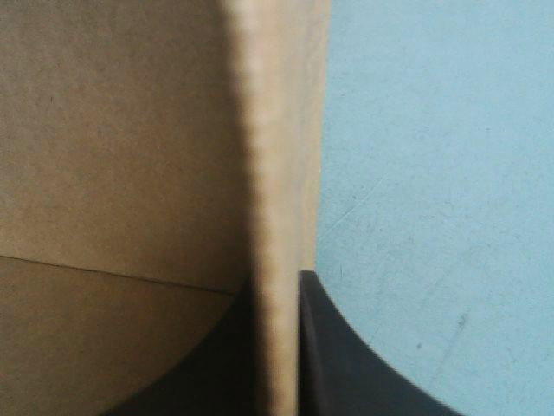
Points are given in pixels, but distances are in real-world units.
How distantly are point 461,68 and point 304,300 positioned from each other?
0.998 ft

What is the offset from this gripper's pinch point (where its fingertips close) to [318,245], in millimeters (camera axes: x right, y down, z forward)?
(30, 11, 196)

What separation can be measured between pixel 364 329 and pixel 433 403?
26.5cm

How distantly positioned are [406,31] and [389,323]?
0.738ft

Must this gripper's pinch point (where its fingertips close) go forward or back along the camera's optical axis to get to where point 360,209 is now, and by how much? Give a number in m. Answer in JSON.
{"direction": "forward", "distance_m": 0.201}

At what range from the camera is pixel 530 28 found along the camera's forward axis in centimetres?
34.8

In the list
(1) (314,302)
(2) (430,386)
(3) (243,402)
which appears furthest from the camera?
(2) (430,386)

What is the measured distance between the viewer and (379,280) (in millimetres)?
318

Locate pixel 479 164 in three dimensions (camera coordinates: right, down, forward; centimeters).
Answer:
(15.7, -1.8, 33.2)

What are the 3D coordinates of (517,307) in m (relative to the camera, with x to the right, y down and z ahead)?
(0.180, 0.089, 0.321)

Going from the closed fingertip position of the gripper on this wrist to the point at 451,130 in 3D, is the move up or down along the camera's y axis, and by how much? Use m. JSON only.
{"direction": "up", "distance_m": 0.077}

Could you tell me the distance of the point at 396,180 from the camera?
12.89 inches

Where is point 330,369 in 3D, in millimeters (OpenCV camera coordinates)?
(9, 31, 73)

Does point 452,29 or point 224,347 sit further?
point 452,29

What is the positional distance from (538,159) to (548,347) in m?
0.141

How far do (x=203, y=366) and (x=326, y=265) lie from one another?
25.1cm

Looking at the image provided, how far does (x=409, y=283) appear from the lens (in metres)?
0.319

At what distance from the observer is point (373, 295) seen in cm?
31.6

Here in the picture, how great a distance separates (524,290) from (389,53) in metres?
0.207

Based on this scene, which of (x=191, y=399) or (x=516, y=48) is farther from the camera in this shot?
(x=516, y=48)

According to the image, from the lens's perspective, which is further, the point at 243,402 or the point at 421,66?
the point at 421,66

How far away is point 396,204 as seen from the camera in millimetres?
325

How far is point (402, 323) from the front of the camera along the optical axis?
31.5 cm

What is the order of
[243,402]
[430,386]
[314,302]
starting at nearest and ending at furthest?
[243,402], [314,302], [430,386]

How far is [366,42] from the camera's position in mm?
337

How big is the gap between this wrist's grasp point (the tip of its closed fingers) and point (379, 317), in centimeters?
21.6

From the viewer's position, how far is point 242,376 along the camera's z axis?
0.070 m
